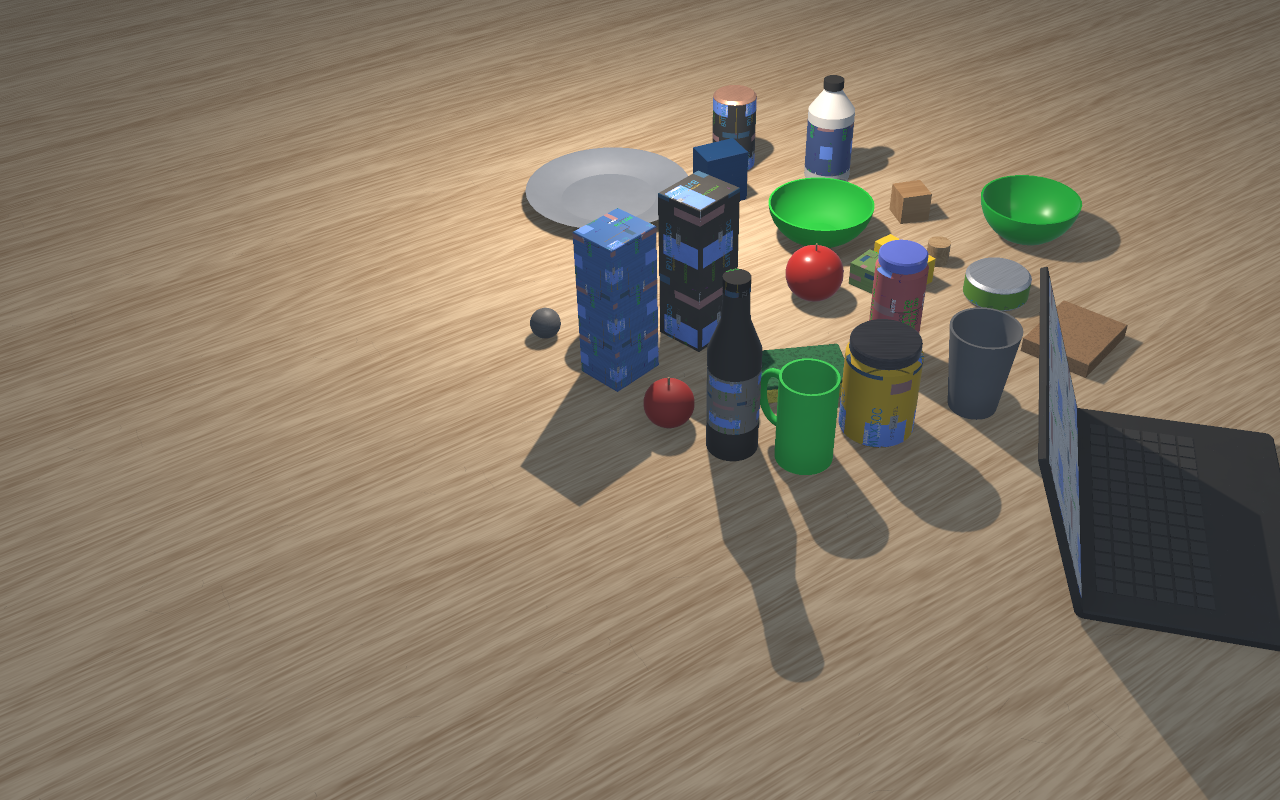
The spot at pixel (x=817, y=255) to the can near (x=997, y=284), how far in centimetres?
Answer: 24
How far into the scene is the jar near (x=881, y=383), counting from the camera in centimetres?
Answer: 136
How far into the scene is the can near (x=997, y=284), counting from the camera in centimetres?
Answer: 161
